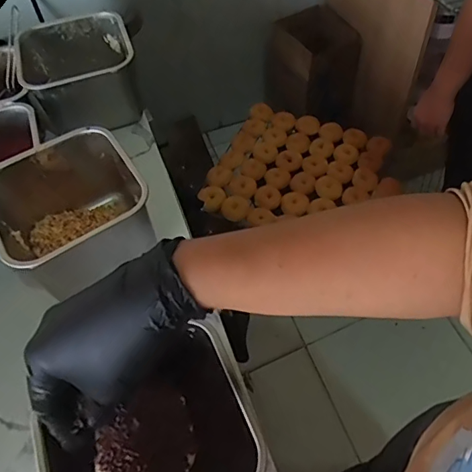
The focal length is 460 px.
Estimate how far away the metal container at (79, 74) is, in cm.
62.6
